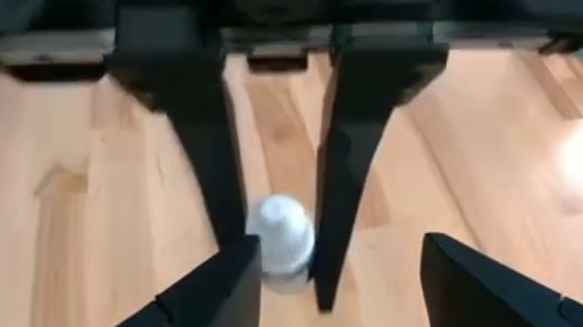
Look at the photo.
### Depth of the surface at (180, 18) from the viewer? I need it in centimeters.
14.1 cm

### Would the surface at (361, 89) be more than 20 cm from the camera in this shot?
no

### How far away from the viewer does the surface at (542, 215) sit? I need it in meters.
0.407 m

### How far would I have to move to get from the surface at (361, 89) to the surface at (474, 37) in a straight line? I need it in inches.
1.7 in

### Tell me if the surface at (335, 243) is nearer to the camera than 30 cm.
yes

